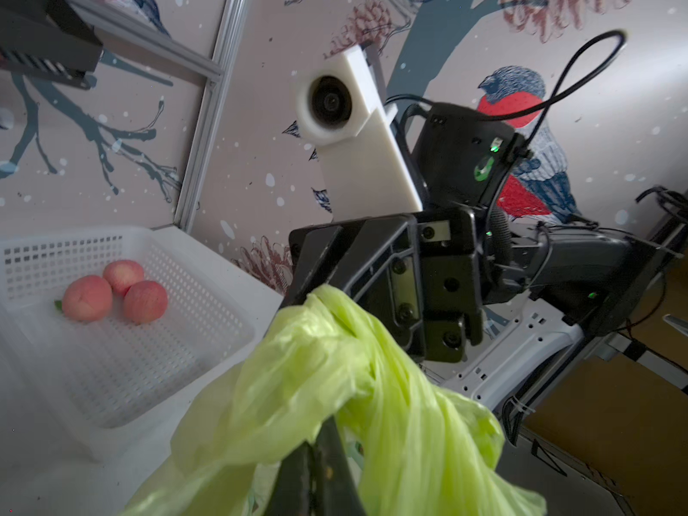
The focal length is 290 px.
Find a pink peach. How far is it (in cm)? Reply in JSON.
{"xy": [87, 296], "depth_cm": 44.1}
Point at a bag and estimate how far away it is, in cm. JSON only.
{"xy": [328, 364], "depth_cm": 8.0}
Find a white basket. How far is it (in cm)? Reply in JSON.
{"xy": [104, 368], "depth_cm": 41.8}
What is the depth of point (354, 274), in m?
0.115
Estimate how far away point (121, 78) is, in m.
0.598
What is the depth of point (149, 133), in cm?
71.5
